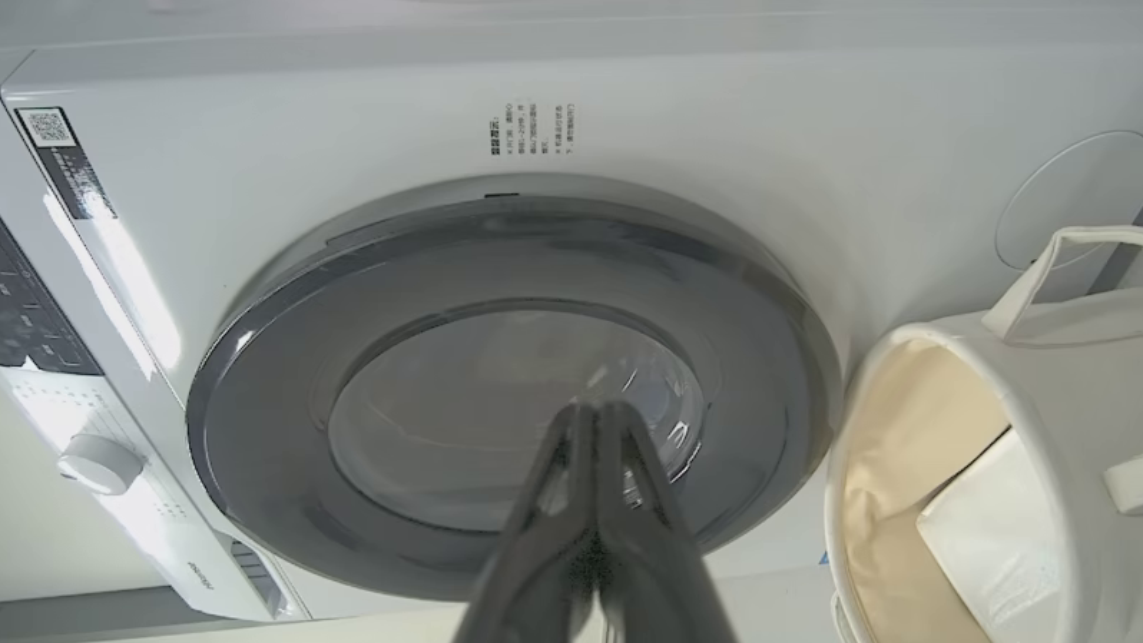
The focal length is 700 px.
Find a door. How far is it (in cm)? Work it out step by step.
Position in the image: (259, 438)
Edges: (194, 456), (820, 324)
Apparent size = √((820 − 194)² + (456 − 324)²) = 640 px
Real size ≈ 43.8 cm
Depth = focal length × real size ÷ apparent size = 700 × 43.8 ÷ 640 = 47.9 cm
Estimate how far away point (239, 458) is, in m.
0.499
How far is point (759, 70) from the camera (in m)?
0.382
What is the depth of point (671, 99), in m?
0.388
